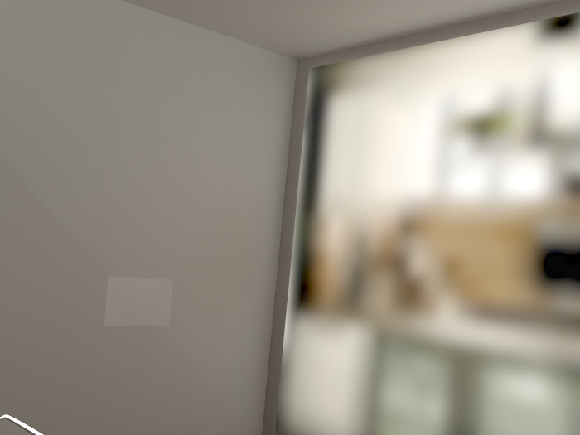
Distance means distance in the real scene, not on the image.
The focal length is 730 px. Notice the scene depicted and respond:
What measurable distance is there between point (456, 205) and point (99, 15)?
231 centimetres

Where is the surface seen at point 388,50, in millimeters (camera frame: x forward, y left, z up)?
(4708, -609, 1037)

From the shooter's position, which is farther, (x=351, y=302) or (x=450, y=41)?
(x=351, y=302)

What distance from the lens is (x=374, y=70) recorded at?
474 centimetres

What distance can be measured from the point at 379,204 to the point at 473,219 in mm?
682

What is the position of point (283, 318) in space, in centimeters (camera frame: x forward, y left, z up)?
(512, 4, -71)

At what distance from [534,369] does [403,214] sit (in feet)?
3.89

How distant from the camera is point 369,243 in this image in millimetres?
4600

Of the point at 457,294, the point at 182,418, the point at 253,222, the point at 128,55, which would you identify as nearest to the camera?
the point at 457,294

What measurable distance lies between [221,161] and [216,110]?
1.10 feet

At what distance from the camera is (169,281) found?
4.61 meters

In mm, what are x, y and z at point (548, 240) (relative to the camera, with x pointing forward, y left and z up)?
(3754, -1282, -119)

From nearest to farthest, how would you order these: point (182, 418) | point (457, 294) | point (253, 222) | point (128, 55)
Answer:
point (457, 294) < point (128, 55) < point (182, 418) < point (253, 222)

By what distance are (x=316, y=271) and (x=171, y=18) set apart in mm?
1866

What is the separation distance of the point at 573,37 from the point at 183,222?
8.01 ft

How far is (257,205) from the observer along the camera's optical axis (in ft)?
16.7

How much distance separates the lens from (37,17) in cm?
401

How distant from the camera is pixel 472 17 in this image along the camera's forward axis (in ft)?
13.9

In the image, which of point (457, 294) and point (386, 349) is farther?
point (386, 349)

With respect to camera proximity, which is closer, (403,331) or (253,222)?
(403,331)

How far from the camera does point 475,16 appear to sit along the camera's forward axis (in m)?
4.20

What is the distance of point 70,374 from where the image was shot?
415 centimetres

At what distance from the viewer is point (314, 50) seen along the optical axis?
508 centimetres
